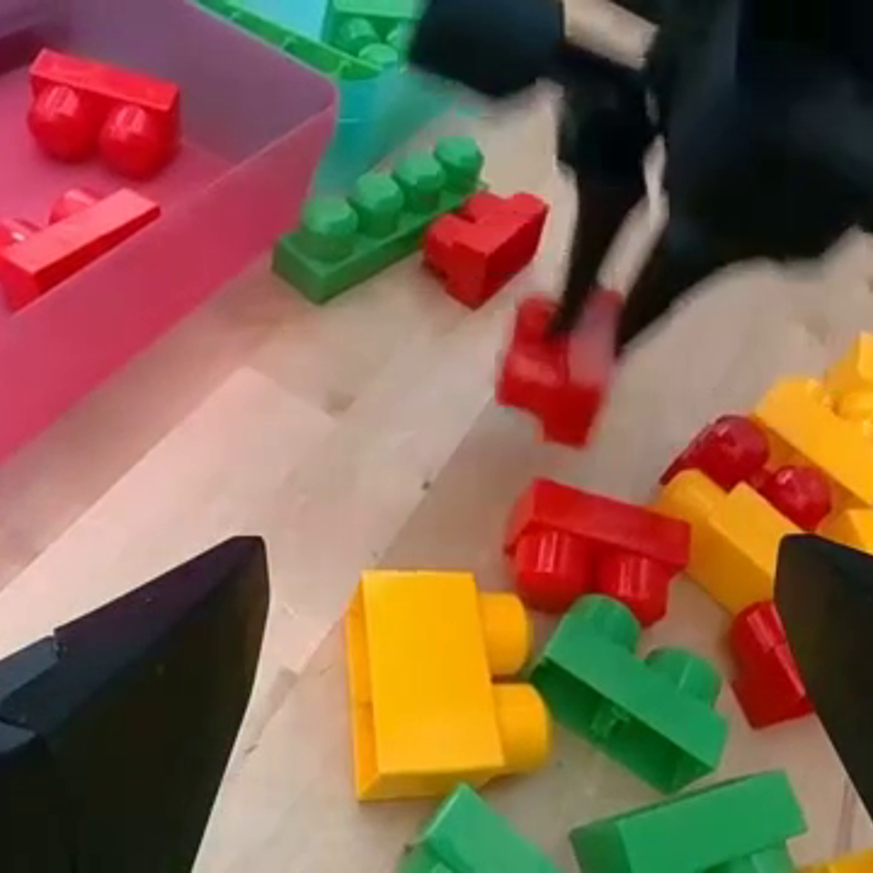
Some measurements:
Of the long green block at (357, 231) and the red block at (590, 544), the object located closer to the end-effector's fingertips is the red block.
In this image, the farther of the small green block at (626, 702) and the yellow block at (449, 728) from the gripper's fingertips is the small green block.
